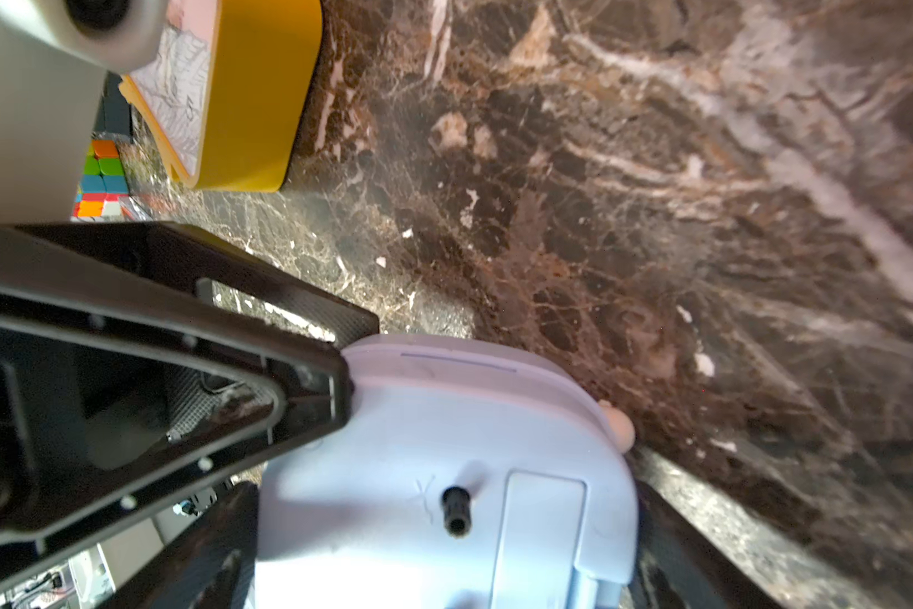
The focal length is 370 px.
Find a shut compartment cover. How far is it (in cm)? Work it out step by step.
Location: (541, 526)
Edge pixels: (499, 539), (576, 550)
Size in pixels = √((576 − 499)² + (550 − 539)²) = 78 px
Real size ≈ 1.6 cm
Depth = focal length × real size ÷ size in pixels = 370 × 1.6 ÷ 78 = 7.6 cm
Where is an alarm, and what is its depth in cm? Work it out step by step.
Location: (413, 439)
Edge pixels: (265, 471), (630, 471)
Size in pixels = 630 − 265 = 365 px
Real size ≈ 7.7 cm
Depth = focal length × real size ÷ size in pixels = 370 × 7.7 ÷ 365 = 7.8 cm
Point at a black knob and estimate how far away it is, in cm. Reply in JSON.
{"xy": [455, 511], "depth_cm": 7.5}
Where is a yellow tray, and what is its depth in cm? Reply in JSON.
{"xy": [260, 58], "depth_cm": 15.1}
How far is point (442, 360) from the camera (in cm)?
8.7
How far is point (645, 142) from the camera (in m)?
0.095
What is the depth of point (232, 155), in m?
0.173
